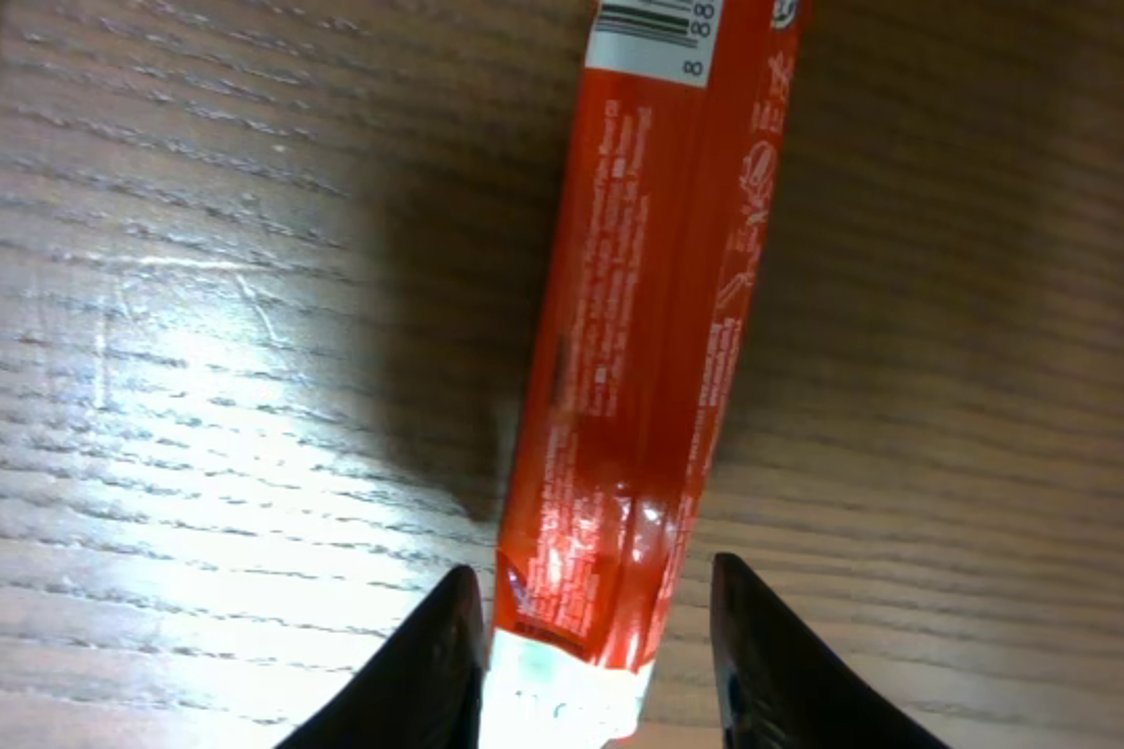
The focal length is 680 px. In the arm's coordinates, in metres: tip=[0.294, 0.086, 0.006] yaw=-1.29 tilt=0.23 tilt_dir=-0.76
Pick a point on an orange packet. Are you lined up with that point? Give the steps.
Orange packet: at (690, 59)
Spot straight below the gripper: (577, 619)
Error right in the image: about 0.014 m
Error up in the image: about 0.073 m
Image right, in the arm's axes = (cos(yaw), sin(yaw)) = (cos(-1.29), sin(-1.29)) = (0.277, -0.961)
Image up, in the arm's axes = (-sin(yaw), cos(yaw)) = (0.961, 0.277)
Move = error right * image right + error up * image up = 0.014 * (0.277, -0.961) + 0.073 * (0.961, 0.277) = (0.074, 0.007) m
Target = tip + move = (0.294, 0.086) + (0.074, 0.007) = (0.368, 0.093) m
Length of the move = sqrt(0.074^2 + 0.007^2) = 0.074 m
Lined up (within 0.02 m)? 0.074 >= 0.02, so no
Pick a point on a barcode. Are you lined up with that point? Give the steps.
Barcode: at (656, 34)
Spot straight below the gripper: (577, 619)
Error right in the image: about 0.010 m
Error up in the image: about 0.075 m
Image right, in the arm's axes = (cos(yaw), sin(yaw)) = (cos(-1.29), sin(-1.29)) = (0.277, -0.961)
Image up, in the arm's axes = (-sin(yaw), cos(yaw)) = (0.961, 0.277)
Move = error right * image right + error up * image up = 0.010 * (0.277, -0.961) + 0.075 * (0.961, 0.277) = (0.075, 0.011) m
Target = tip + move = (0.294, 0.086) + (0.075, 0.011) = (0.369, 0.097) m
Length of the move = sqrt(0.075^2 + 0.011^2) = 0.076 m
Lined up (within 0.02 m)? 0.076 >= 0.02, so no
